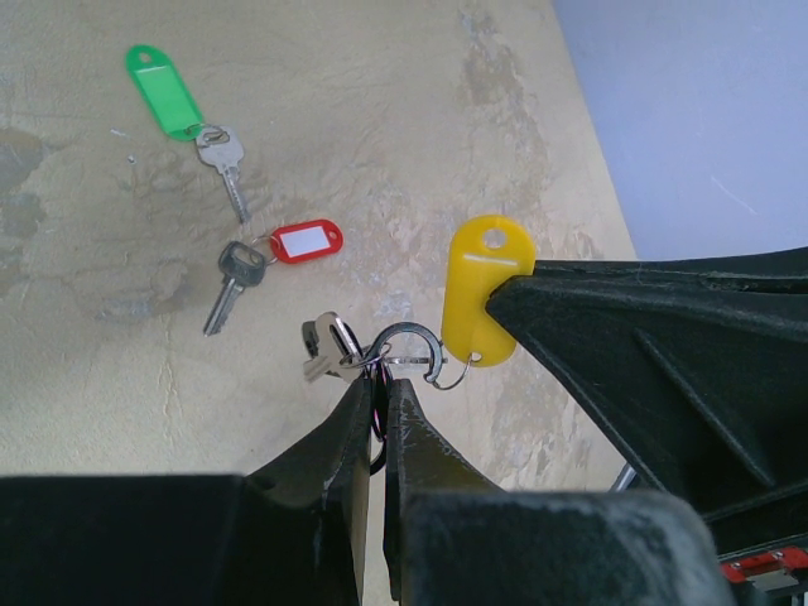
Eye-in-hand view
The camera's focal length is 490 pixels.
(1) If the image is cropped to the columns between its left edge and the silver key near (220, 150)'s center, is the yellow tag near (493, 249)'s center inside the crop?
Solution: no
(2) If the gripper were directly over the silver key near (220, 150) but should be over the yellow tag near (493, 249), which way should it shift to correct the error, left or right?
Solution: right
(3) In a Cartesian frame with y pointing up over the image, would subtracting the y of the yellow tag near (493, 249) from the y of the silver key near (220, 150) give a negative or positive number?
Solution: positive
